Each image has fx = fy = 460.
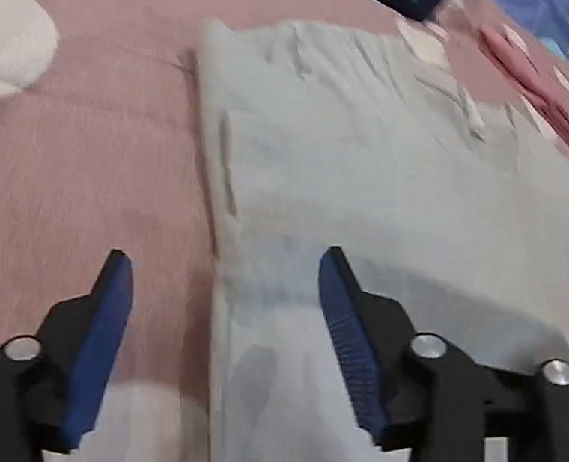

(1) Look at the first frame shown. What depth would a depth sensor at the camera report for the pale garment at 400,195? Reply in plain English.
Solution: 25.0 centimetres.
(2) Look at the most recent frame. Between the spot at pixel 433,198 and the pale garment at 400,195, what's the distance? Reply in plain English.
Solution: That's roughly 3.2 centimetres.
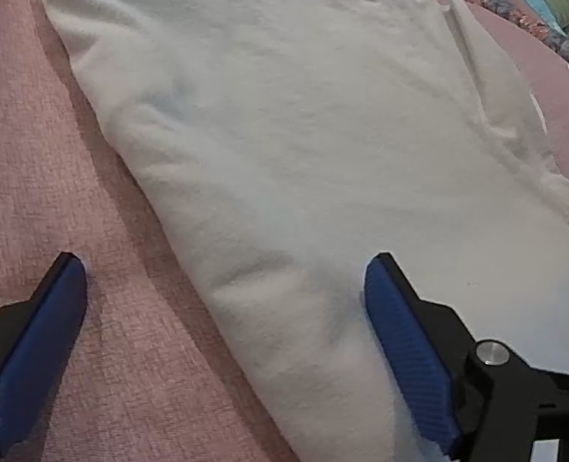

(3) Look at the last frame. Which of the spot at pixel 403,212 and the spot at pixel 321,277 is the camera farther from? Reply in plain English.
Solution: The spot at pixel 403,212, it's more distant.
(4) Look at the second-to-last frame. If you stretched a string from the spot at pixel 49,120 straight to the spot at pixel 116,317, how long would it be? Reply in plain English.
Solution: Roughly 9.2 centimetres.
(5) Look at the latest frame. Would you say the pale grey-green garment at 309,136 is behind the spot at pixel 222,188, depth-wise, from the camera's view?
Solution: yes
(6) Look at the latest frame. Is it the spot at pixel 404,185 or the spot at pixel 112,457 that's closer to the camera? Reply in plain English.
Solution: That would be the spot at pixel 112,457.
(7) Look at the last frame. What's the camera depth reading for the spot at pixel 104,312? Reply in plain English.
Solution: Close to 10.6 centimetres.
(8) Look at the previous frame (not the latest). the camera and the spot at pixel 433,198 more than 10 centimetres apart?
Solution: yes
